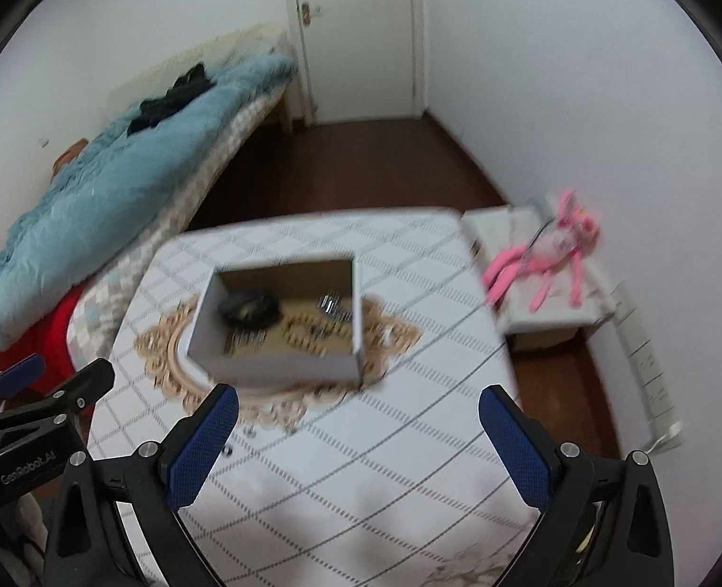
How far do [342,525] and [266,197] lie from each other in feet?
4.530

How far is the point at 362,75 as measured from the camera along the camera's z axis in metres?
1.666

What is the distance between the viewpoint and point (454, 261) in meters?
0.389

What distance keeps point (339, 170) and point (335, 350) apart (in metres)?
1.319

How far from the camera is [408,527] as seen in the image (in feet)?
0.645

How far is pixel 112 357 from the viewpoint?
317 mm

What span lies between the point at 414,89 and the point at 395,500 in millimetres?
2332

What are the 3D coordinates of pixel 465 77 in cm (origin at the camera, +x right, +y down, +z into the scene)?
(53.7, -110.8, 112.0)

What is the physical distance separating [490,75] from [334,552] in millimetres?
1480

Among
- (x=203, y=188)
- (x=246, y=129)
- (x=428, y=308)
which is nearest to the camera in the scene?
(x=428, y=308)

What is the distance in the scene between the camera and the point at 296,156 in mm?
1591

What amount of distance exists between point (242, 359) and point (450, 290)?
0.256 metres

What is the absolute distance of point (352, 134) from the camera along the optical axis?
176.1 cm

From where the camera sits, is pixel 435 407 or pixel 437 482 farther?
pixel 435 407

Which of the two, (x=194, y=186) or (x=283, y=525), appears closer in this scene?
(x=283, y=525)

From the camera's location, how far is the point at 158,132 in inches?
22.31

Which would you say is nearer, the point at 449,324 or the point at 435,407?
the point at 435,407

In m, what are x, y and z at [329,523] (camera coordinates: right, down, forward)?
(-0.028, 0.208, 0.202)

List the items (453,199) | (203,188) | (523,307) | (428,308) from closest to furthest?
1. (428,308)
2. (523,307)
3. (203,188)
4. (453,199)

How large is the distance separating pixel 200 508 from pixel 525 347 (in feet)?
2.449

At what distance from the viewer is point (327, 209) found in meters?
1.211

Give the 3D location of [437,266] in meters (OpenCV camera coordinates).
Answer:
(0.103, -0.037, 0.385)

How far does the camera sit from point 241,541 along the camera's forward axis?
186mm
